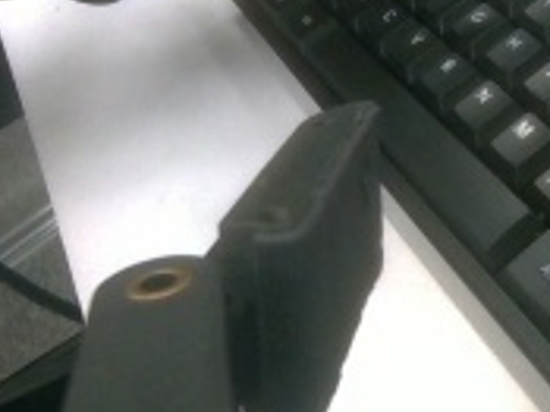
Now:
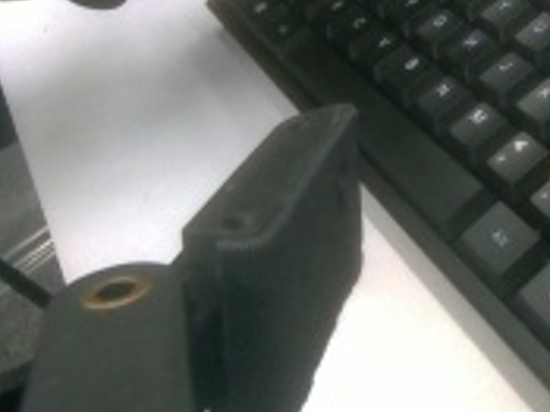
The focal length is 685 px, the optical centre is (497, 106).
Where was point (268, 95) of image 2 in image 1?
[288, 89]
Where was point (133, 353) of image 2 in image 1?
on the gripper
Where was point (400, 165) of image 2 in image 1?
[437, 180]
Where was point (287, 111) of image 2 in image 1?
[309, 107]
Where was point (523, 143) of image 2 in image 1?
out of view
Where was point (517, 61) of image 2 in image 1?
out of view
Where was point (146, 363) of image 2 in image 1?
on the gripper
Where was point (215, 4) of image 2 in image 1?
out of view
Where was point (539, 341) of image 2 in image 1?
out of view
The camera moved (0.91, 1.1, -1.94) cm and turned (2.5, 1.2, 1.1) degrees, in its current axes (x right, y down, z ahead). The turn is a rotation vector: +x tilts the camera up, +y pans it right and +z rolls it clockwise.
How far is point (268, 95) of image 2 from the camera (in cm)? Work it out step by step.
In image 1: (288, 89)
Lens distortion: small
Without the rotation = (288, 89) rotated by (-2.5, -1.2, -1.1) degrees = (272, 123)
Shift in y = 123 - 95 = 28 px
Pixels from centre = 123 - 106 = 17 px
Depth = (focal length * move down - pixels from centre * move ahead) / shift = (685 * 1.1 - 17 * (-1.94)) / 28 = (753.5 - (-32.98)) / 28 = 786.48 / 28 = 28.1 cm
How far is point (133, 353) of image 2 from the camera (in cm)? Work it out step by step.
In image 1: it moves with the camera, so can't triangulate
Estimated depth ≈ 5.7 cm
